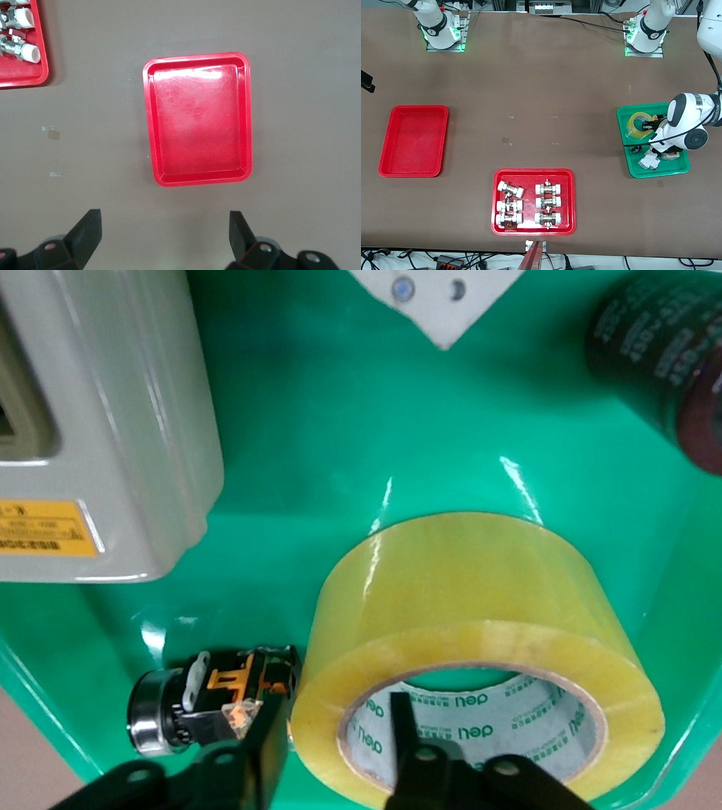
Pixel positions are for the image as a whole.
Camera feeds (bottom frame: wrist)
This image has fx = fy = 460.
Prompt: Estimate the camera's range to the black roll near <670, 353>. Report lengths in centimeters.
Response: 8.1 cm

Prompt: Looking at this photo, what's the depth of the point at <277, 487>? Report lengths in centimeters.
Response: 14.7 cm

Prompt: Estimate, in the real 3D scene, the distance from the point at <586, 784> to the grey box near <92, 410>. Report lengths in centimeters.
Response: 17.5 cm

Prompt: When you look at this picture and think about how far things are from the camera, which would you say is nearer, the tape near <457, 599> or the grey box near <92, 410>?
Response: The grey box

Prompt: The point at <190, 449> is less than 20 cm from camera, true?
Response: Yes

